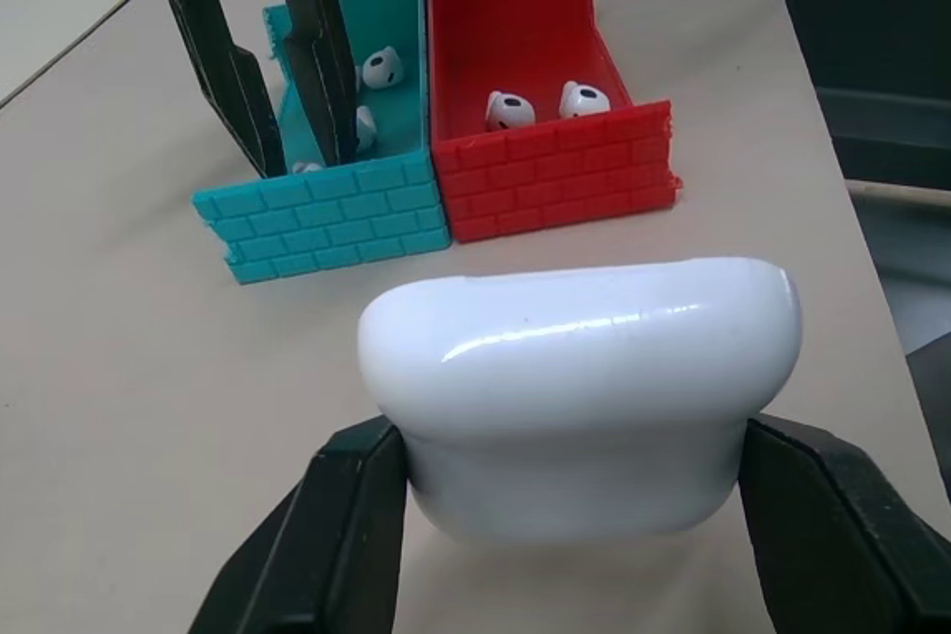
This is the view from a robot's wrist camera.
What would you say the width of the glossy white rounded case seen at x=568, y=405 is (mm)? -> 48
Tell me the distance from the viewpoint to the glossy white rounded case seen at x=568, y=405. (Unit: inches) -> 3.0
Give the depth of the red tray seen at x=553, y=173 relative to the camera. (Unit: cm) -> 18.9
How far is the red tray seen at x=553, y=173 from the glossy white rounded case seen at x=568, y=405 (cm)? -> 13.1
